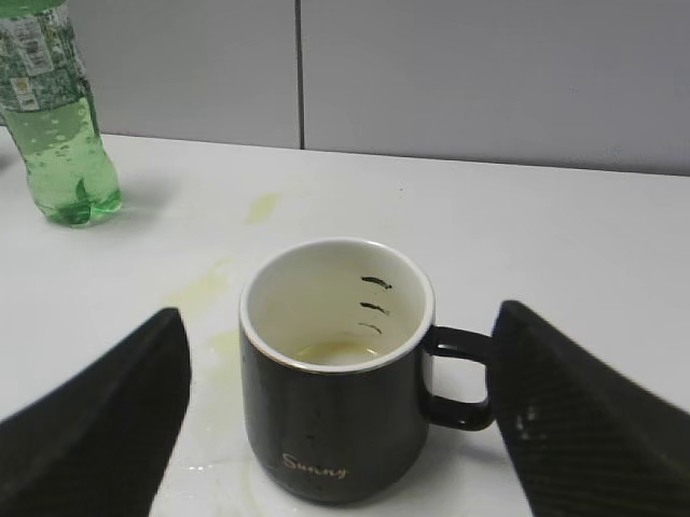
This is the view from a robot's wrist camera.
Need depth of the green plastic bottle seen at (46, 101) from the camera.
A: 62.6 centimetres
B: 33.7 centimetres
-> B
